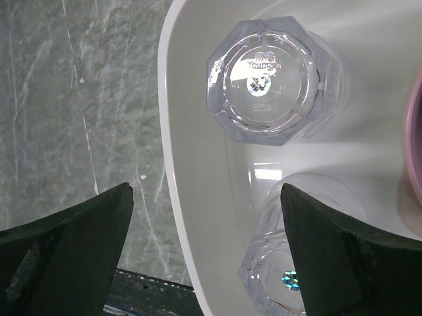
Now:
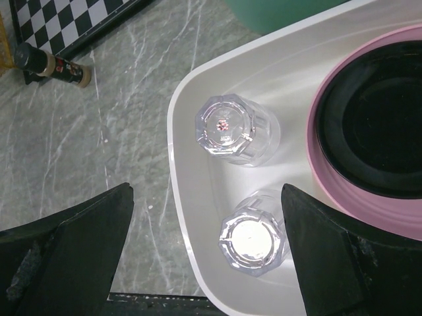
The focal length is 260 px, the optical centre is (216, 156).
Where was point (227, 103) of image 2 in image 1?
[272, 36]
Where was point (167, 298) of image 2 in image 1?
[165, 284]
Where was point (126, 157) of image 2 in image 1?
[110, 107]
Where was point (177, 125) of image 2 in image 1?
[174, 72]
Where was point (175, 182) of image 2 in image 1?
[171, 168]
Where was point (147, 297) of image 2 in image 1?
[142, 278]
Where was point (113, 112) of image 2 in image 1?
[87, 37]
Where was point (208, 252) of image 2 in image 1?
[218, 266]
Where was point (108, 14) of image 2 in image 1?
out of view
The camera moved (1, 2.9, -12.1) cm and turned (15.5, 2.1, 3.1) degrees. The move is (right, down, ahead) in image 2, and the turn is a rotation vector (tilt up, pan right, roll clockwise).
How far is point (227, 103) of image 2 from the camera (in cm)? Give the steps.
In image 1: (272, 36)
Lens distortion: small
Corrected for the turn = (272, 36) rotated by (-15.5, -2.1, -3.1) degrees = (254, 112)
Disparity in x = 254 - 227 = 27 px
Pixels from centre = 254 - 216 = 38 px
Depth = (focal length * move right - pixels from centre * move ahead) / disparity = (260 * 1 - 38 * (-12.1)) / 27 = (260 - (-459.8)) / 27 = 719.8 / 27 = 26.7 cm
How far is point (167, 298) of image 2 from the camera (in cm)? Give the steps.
In image 1: (165, 284)
Lens distortion: small
Corrected for the turn = (165, 284) rotated by (-15.5, -2.1, -3.1) degrees = (154, 393)
Disparity in y = 393 - 298 = 95 px
Pixels from centre = 393 - 156 = 237 px
Depth = (focal length * move down - pixels from centre * move ahead) / disparity = (260 * 2.9 - 237 * (-12.1)) / 95 = (754 - (-2867.7)) / 95 = 3621.7 / 95 = 38.1 cm
